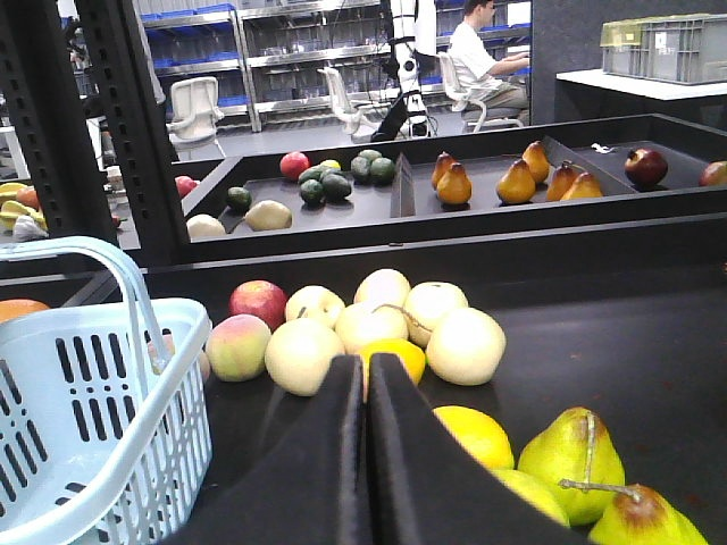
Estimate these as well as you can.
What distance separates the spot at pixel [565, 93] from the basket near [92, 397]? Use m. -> Approx. 2.866 metres.
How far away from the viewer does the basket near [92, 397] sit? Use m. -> Approx. 0.547 metres.
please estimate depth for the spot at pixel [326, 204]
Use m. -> Approx. 1.321 metres.
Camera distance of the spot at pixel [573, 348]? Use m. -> Approx. 0.656 metres.
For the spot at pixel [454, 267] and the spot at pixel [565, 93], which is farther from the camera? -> The spot at pixel [565, 93].
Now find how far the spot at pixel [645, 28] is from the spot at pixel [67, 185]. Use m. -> Approx. 2.208 metres.
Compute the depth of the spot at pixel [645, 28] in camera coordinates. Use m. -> Approx. 2.210 metres.
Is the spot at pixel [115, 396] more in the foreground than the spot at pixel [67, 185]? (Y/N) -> Y.
